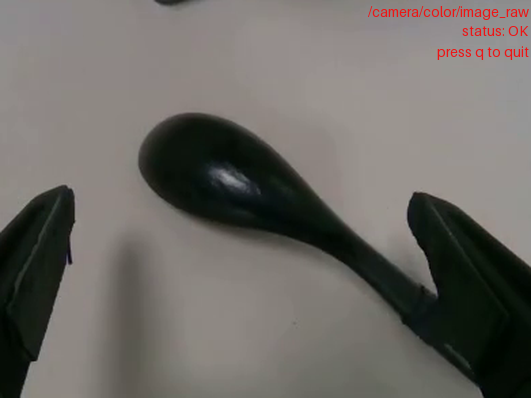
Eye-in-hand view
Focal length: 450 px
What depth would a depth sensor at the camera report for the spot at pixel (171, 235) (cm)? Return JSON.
{"result_cm": 18.4}
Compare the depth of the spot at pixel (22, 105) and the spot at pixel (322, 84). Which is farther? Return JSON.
{"result": "spot at pixel (322, 84)"}
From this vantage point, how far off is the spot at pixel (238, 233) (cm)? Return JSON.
{"result_cm": 19.3}
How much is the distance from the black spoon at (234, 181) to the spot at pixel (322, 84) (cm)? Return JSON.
{"result_cm": 8.7}
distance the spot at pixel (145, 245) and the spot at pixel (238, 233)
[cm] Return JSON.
{"result_cm": 4.0}
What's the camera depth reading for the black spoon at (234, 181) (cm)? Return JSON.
{"result_cm": 17.0}
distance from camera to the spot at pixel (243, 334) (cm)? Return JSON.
{"result_cm": 18.1}
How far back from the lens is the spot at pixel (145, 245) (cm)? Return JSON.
{"result_cm": 18.0}
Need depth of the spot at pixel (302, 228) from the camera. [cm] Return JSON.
{"result_cm": 17.6}
